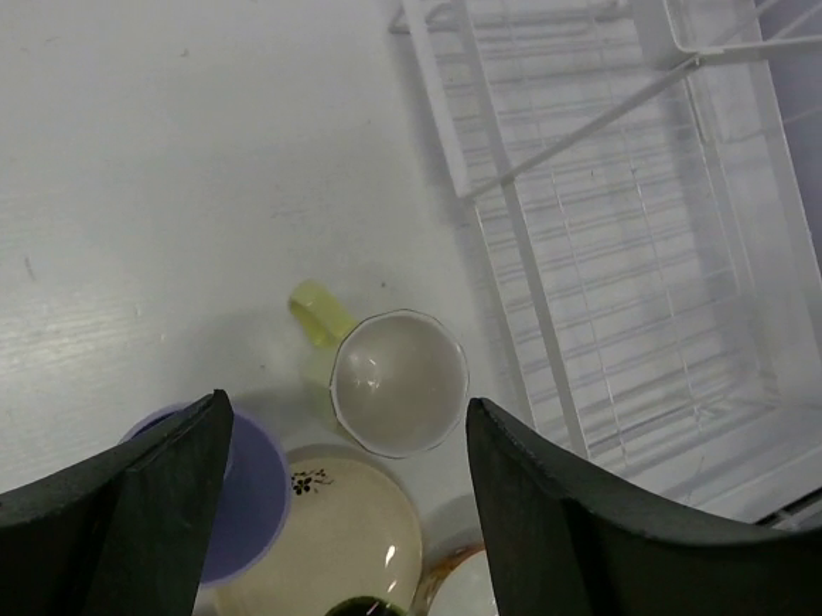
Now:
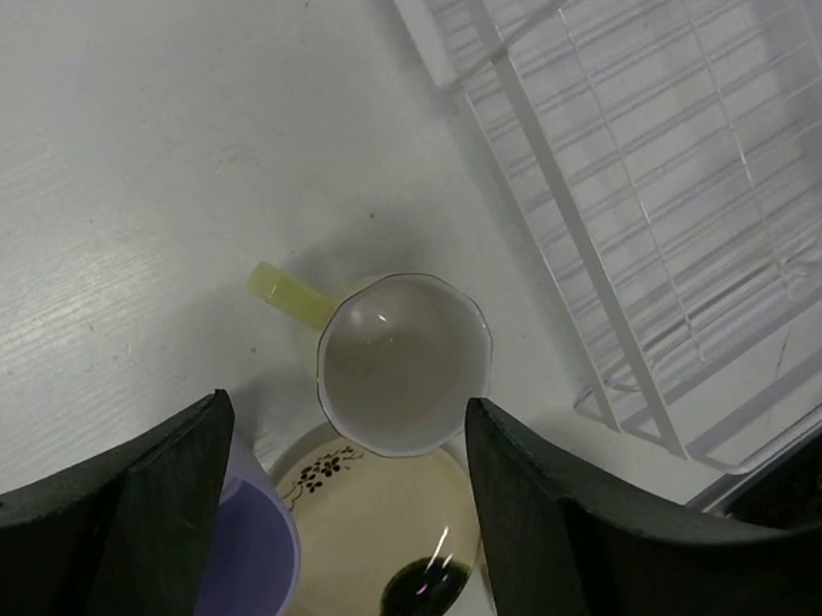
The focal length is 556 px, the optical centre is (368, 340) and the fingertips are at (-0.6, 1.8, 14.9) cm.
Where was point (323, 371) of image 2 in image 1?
[336, 380]
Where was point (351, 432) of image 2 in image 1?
[356, 434]
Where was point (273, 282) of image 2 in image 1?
[312, 294]
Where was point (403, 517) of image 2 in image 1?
[354, 549]
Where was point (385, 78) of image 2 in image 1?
[416, 187]
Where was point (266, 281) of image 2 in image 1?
[306, 292]
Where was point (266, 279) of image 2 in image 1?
[306, 291]
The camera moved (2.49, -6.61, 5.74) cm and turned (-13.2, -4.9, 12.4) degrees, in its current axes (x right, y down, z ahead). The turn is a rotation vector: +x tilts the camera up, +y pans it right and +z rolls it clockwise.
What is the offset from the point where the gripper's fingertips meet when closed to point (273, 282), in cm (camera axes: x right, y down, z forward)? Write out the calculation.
In image 1: (312, 294)
Lens distortion: small
Corrected for the turn = (312, 294) rotated by (13.2, 4.9, -12.4) degrees = (335, 170)
Shift in y = 170 - 282 = -112 px
Pixels from centre = 170 - 340 = -170 px
Depth = (focal length · move down - pixels from centre · move ahead) / shift = (556 · (-6.61) - (-170) · 5.74) / (-112) = (-3675.16 - (-975.8)) / (-112) = -2699.36 / (-112) = 24.1 cm
Right of the camera = (x - centre x) · depth / focal length = (273 - 368) · 24.1 / 556 = -4.1 cm
Down from the camera = (y - centre y) · depth / focal length = (282 - 340) · 24.1 / 556 = -2.5 cm
From the fingertips = (right, down, depth) - fingertips = (-4.1, -2.5, 24.1) - (-0.6, 1.8, 14.9) = (-3.5, -4.3, 9.2) cm
Between the fingers? no
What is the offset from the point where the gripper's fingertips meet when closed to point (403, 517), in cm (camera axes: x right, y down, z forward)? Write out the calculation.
In image 1: (354, 549)
Lens distortion: small
Corrected for the turn = (354, 549) rotated by (13.2, 4.9, -12.4) degrees = (430, 407)
Shift in y = 407 - 517 = -110 px
Pixels from centre = 407 - 340 = 67 px
Depth = (focal length · move down - pixels from centre · move ahead) / shift = (556 · (-6.61) - 67 · 5.74) / (-110) = (-3675.16 - 384.58) / (-110) = -4059.74 / (-110) = 36.9 cm
Right of the camera = (x - centre x) · depth / focal length = (403 - 368) · 36.9 / 556 = 2.3 cm
Down from the camera = (y - centre y) · depth / focal length = (517 - 340) · 36.9 / 556 = 11.7 cm
From the fingertips = (right, down, depth) - fingertips = (2.3, 11.7, 36.9) - (-0.6, 1.8, 14.9) = (2.9, 9.9, 22.0) cm
Between the fingers? no
